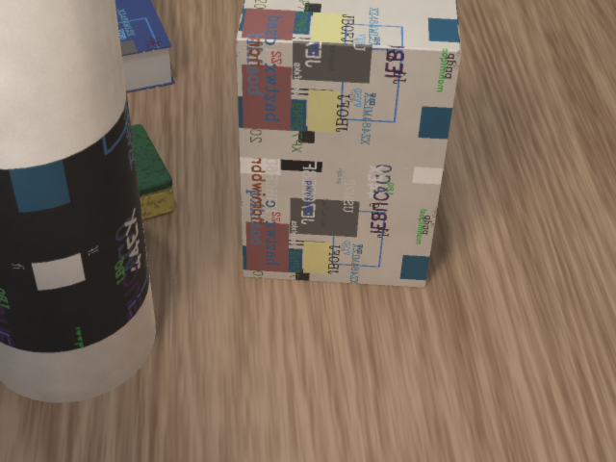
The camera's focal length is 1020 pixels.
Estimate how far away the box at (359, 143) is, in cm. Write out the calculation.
Actual size ≈ 10.2 cm
Edge pixels: (240, 143), (447, 143)
Size in pixels = 447 - 240 = 207 px
Distance from the camera = focal length · actual size / size in pixels = 1020 · 10.2 / 207 = 50.3 cm
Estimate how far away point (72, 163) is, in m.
0.411
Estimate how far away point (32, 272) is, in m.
0.443
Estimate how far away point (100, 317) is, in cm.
47.7
